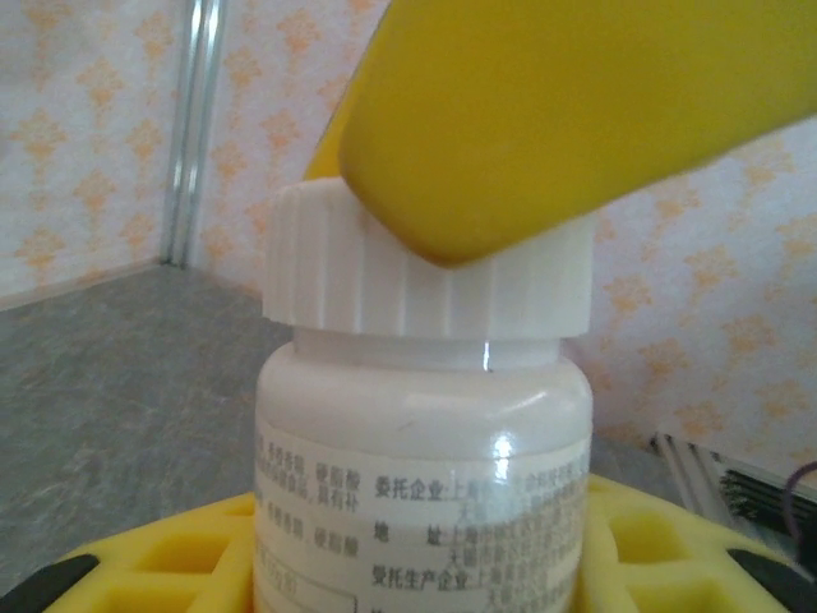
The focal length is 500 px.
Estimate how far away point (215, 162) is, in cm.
71.7
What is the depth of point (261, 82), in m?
0.667
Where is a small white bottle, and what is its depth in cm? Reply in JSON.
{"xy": [424, 415], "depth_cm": 5.1}
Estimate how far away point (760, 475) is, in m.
0.604
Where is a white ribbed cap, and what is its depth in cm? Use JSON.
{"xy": [338, 275], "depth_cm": 5.3}
